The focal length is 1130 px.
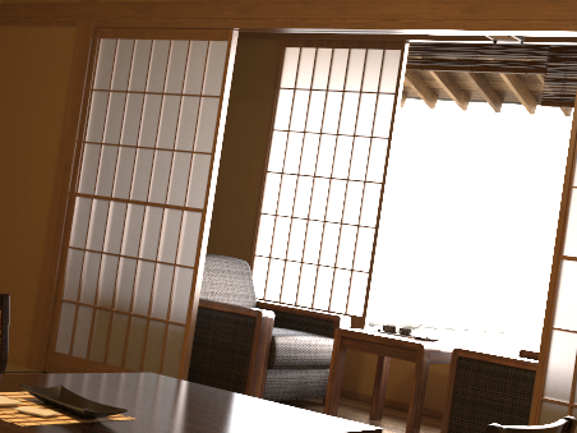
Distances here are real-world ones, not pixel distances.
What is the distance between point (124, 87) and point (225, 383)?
15.3ft

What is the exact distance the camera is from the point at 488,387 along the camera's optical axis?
16.8ft

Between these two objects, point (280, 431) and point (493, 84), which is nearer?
point (280, 431)

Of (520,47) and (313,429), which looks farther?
(520,47)

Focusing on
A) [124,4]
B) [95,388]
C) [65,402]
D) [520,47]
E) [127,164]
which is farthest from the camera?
[127,164]

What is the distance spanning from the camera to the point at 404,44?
7.16 metres

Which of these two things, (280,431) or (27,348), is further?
(27,348)

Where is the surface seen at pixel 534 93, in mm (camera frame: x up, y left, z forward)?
(910, -1826, 8348)

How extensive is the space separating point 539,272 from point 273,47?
6.22 meters

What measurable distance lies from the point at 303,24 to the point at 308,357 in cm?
185

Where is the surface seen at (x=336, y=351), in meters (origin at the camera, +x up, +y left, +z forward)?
(-0.70, -0.25, 5.87)

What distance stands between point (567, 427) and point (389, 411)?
383 centimetres

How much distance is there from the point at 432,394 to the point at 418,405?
123 centimetres

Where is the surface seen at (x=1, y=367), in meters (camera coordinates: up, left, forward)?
(-0.57, 1.08, 4.33)

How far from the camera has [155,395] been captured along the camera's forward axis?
3.57m

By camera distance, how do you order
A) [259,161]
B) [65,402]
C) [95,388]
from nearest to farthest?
[65,402]
[95,388]
[259,161]

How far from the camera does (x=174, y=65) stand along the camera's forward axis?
9951 mm

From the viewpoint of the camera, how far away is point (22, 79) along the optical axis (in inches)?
263

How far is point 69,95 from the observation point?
643 cm

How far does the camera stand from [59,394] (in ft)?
10.5

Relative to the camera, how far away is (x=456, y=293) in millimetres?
13538

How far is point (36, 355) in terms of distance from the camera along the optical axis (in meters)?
6.36

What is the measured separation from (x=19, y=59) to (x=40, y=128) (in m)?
0.47
